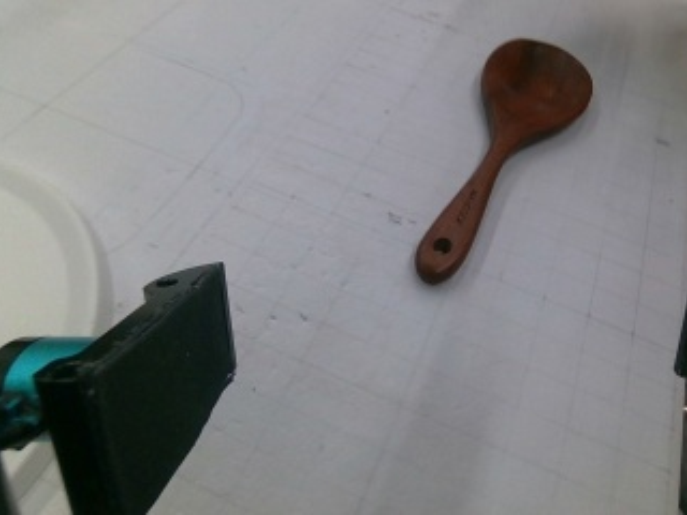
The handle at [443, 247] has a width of 1.9 cm.
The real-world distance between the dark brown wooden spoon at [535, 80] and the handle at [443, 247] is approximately 15.0 cm.
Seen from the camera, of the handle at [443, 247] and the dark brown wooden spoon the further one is the dark brown wooden spoon.
